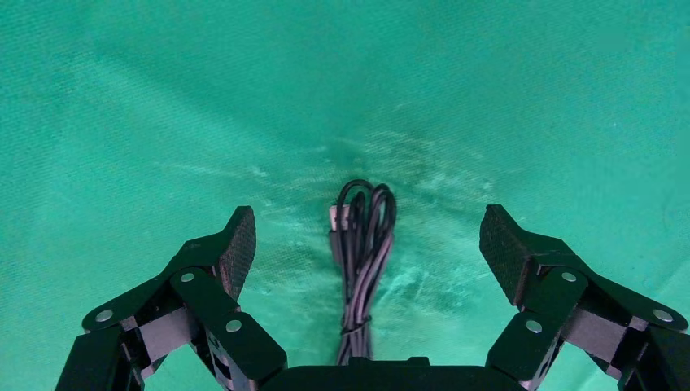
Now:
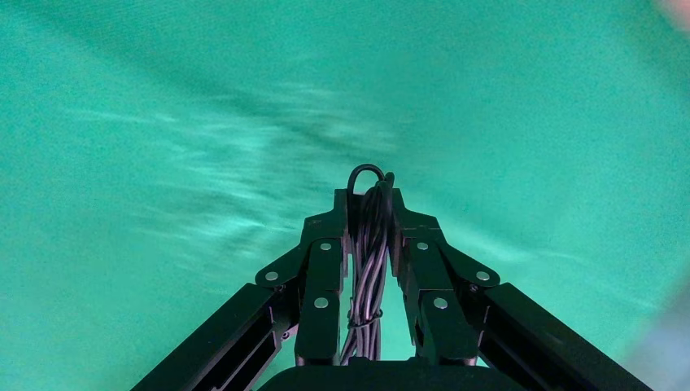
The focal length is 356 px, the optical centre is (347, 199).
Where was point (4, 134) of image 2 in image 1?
[100, 192]
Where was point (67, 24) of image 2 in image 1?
[167, 79]
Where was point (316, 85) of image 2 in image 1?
[414, 135]
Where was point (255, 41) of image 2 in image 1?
[353, 90]
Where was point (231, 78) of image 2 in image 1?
[326, 129]
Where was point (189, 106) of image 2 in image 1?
[281, 159]
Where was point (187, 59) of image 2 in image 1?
[282, 111]
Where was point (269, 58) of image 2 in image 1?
[368, 107]
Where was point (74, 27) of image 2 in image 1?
[173, 82]
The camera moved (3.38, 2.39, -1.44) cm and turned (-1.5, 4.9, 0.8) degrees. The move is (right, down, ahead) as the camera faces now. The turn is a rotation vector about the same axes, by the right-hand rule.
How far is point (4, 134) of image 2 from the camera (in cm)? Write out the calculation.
Same point in image 1: (100, 192)
Lens distortion: small
Without the rotation = (100, 192) rotated by (1.5, -4.9, -0.8) degrees = (52, 186)
Shift in y = 186 - 134 = 52 px
Pixels from centre = 186 - 199 = -13 px
Depth = (focal length * move down - pixels from centre * move ahead) / shift = (356 * 2.39 - (-13) * (-1.44)) / 52 = (850.84 - 18.72) / 52 = 832.12 / 52 = 16.0 cm
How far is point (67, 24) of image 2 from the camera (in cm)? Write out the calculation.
Same point in image 1: (167, 79)
Lens distortion: small
Without the rotation = (167, 79) rotated by (1.5, -4.9, -0.8) degrees = (123, 65)
Shift in x = 123 - 67 = 56 px
Pixels from centre = 123 - 347 = -224 px
Depth = (focal length * move right - pixels from centre * move ahead) / shift = (356 * 3.38 - (-224) * (-1.44)) / 56 = (1203.28 - 322.56) / 56 = 880.72 / 56 = 15.7 cm
